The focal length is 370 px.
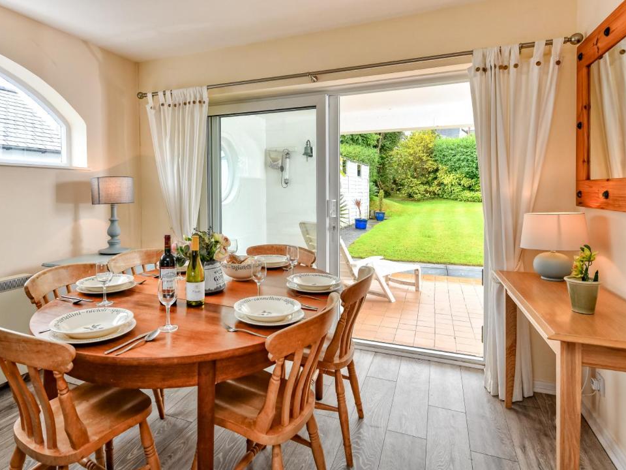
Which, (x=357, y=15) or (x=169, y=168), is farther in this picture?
(x=169, y=168)

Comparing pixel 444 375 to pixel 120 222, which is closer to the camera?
pixel 444 375

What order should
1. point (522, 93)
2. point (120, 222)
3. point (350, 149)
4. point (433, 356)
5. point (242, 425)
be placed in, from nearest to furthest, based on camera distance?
point (242, 425)
point (522, 93)
point (433, 356)
point (120, 222)
point (350, 149)

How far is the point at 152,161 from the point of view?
11.9 feet

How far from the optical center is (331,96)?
3088 mm

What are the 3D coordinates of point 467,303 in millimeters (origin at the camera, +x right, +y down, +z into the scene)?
(1851, 819, 4442)

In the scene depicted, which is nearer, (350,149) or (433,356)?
(433,356)

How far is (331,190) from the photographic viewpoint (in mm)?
3108

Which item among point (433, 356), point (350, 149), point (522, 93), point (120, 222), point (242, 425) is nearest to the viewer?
point (242, 425)

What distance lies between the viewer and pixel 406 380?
2.58 m

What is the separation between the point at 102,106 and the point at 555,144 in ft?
11.7

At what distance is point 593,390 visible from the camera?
2.06m

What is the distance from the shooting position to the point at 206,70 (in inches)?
130

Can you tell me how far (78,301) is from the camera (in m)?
1.69

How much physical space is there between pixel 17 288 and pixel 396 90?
3095 mm

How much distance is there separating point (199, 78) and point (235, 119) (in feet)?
1.53

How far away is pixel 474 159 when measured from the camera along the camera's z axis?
6007 mm

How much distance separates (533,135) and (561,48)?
523 mm

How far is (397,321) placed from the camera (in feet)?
12.5

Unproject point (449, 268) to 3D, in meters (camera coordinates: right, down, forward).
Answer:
(2.24, 0.55, 6.07)

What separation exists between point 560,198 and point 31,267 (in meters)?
3.74

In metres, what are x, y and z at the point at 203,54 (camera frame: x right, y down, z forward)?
(-0.99, -1.63, 3.31)

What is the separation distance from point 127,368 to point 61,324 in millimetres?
345
